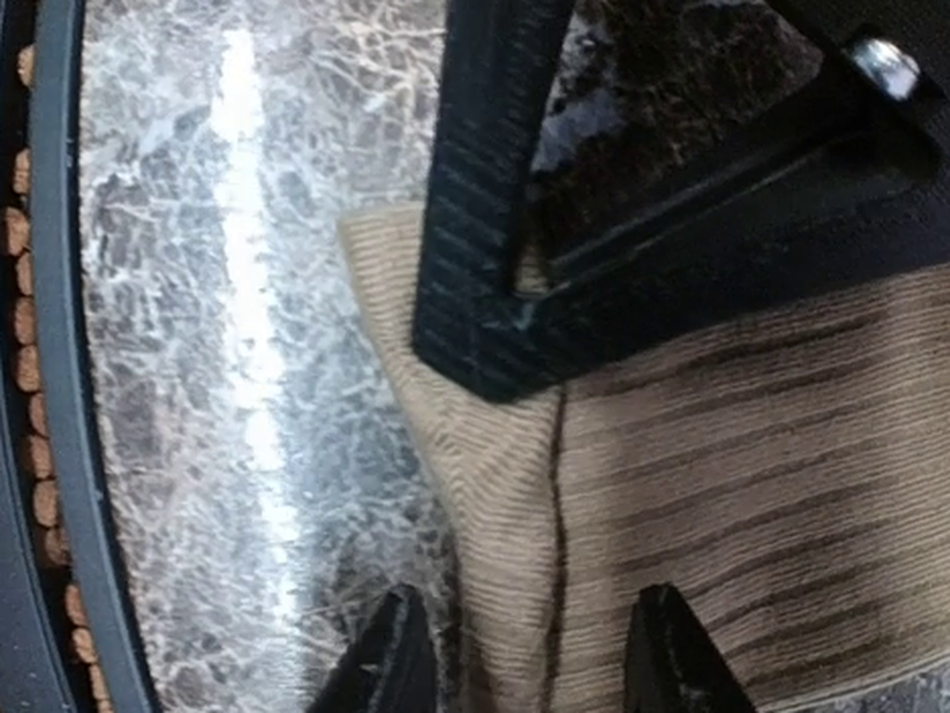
> In the frame, which way do you look from the bare marble at pixel x=264, y=27 to find the tan ribbed sock at pixel x=863, y=474: down or up? Format: JSON
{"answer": "down"}
> In this photo, is the bare marble at pixel x=264, y=27 on the right or the left side of the gripper? Format: JSON
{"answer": "left"}
> Does the bare marble at pixel x=264, y=27 appear to the left or to the right of the tan ribbed sock at pixel x=863, y=474 in the frame? Format: JSON
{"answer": "left"}
